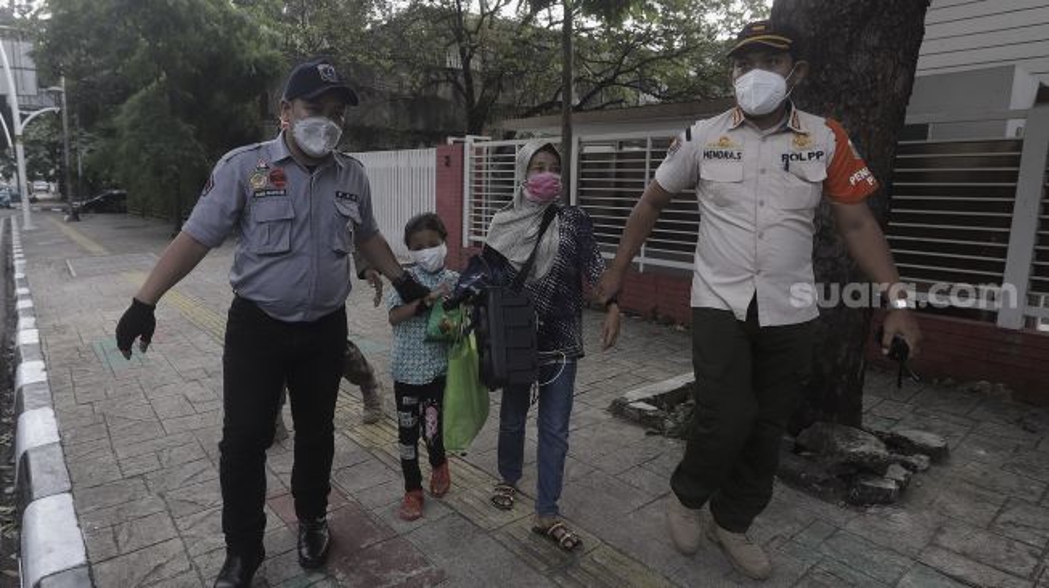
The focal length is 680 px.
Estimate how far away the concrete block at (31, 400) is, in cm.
485.9
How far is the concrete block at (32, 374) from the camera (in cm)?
535.2
